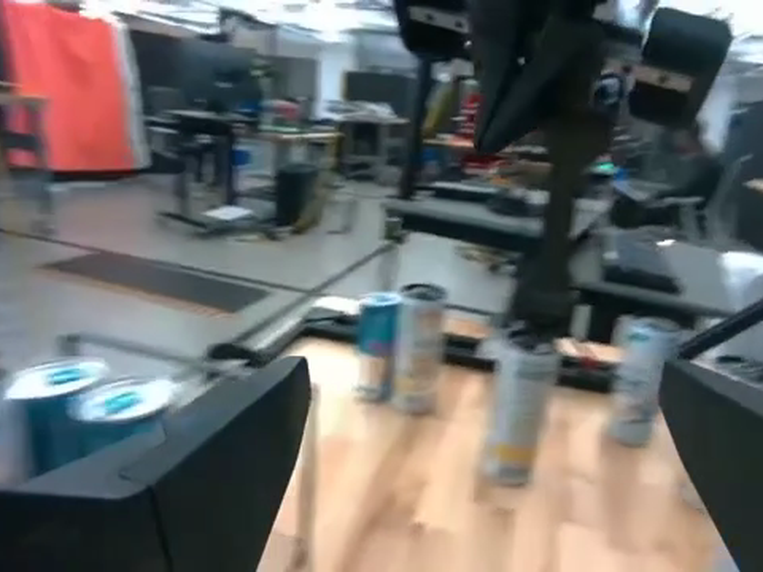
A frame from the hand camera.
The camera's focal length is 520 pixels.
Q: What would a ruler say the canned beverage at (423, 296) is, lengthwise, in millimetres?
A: 163
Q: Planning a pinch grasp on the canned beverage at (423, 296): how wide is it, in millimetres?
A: 56
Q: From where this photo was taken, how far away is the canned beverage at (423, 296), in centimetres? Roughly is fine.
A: 61
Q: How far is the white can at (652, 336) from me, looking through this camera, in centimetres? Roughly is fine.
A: 58
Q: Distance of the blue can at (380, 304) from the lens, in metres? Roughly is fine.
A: 0.62
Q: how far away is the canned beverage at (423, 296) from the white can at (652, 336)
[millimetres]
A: 265
